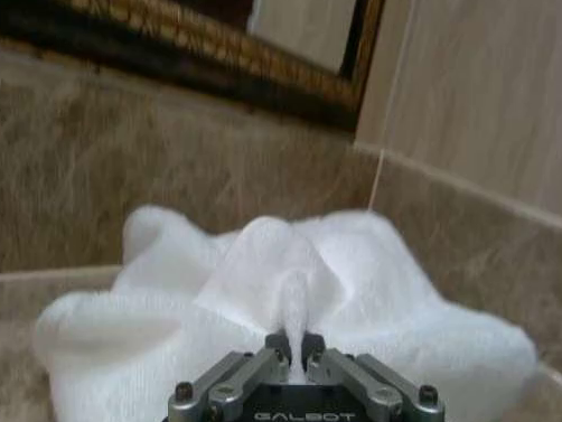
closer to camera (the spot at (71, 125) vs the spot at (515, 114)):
The spot at (71, 125).
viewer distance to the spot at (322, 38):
457 mm.
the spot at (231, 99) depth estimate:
351 mm.
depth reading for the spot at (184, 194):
342 mm.
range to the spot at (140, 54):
283 mm.
